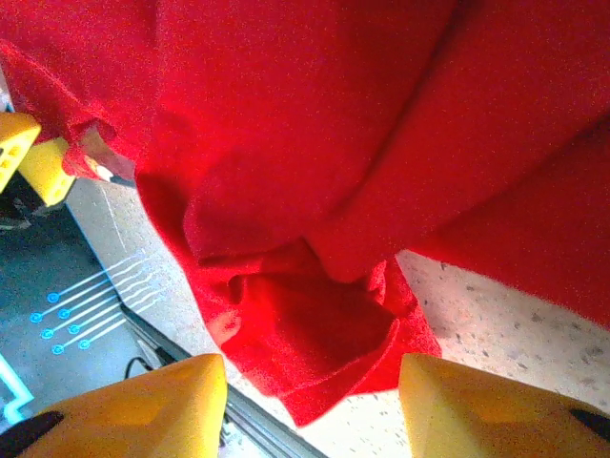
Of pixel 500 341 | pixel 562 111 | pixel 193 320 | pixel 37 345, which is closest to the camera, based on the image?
pixel 562 111

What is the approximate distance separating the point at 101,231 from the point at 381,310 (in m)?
0.475

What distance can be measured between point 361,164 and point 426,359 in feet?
0.152

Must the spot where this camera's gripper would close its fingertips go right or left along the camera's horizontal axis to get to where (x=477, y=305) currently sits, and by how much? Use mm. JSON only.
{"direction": "right", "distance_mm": 44}

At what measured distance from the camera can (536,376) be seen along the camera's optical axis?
0.317 feet

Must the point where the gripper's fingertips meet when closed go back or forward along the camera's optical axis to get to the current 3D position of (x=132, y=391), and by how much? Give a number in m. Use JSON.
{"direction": "back", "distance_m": 0.021}

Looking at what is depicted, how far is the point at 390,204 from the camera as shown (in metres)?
0.085

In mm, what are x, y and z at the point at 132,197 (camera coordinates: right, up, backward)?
(-137, 28, -294)

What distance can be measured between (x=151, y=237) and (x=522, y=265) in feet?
0.968

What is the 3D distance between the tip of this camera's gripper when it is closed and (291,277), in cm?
2.6

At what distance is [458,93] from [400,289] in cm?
6.1

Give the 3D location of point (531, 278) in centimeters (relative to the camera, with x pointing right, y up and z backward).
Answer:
(4.6, -0.9, -7.5)

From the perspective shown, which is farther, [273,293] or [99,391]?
[273,293]

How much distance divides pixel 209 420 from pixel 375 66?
82 mm

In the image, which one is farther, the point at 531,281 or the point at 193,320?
the point at 193,320

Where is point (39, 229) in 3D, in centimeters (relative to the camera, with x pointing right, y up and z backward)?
(-48.7, 0.6, -67.3)

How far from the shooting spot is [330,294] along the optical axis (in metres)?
0.105

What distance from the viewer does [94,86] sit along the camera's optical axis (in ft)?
0.473

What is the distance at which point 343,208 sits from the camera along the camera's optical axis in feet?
0.303

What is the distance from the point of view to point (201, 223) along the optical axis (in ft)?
0.315

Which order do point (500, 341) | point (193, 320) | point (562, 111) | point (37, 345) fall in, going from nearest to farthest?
point (562, 111) < point (500, 341) < point (193, 320) < point (37, 345)

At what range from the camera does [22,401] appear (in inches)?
26.08

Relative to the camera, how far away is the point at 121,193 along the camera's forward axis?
31.5 centimetres

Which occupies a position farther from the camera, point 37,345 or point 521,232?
point 37,345

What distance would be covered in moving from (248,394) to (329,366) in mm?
259

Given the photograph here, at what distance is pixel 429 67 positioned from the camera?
7.1 cm

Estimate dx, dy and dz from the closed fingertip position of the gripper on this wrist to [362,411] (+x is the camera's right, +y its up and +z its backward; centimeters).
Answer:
(2.6, -5.2, -8.6)
